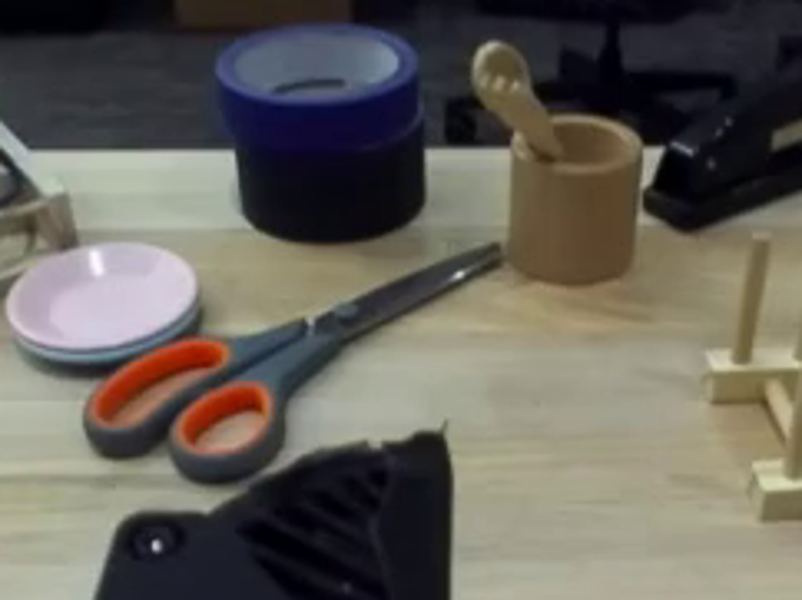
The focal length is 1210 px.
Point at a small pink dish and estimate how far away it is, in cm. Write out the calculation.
Pixel: (104, 296)
Edge pixels: (8, 296), (197, 296)
Apparent size = 197 - 8 = 189 px
Real size: about 7.9 cm
Depth = focal length * real size / apparent size = 1210 * 7.9 / 189 = 50.6 cm
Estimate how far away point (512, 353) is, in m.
0.505
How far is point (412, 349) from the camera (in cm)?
50.8
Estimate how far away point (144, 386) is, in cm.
47.8
